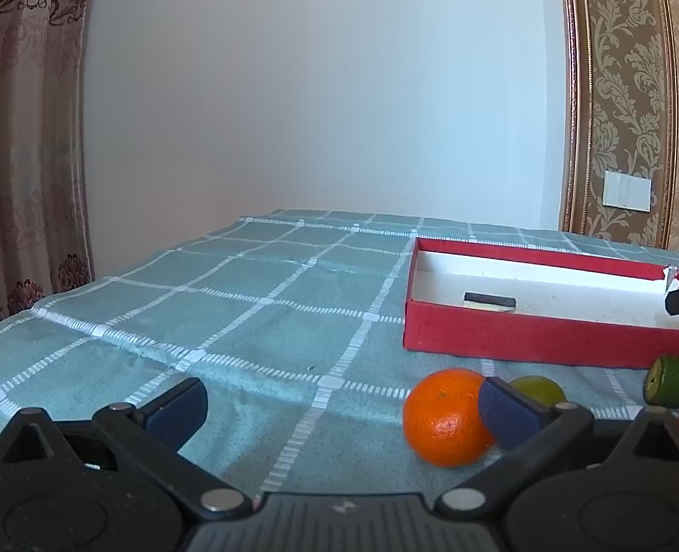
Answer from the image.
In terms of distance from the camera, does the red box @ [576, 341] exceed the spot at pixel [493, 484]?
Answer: Yes.
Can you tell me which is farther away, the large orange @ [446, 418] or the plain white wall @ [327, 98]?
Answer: The plain white wall.
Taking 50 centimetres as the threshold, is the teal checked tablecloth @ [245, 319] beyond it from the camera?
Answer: No.
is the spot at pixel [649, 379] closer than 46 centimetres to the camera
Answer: Yes.
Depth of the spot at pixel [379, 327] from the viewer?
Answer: About 0.299 metres.
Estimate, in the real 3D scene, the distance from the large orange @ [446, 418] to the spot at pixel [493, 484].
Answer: About 0.090 metres.
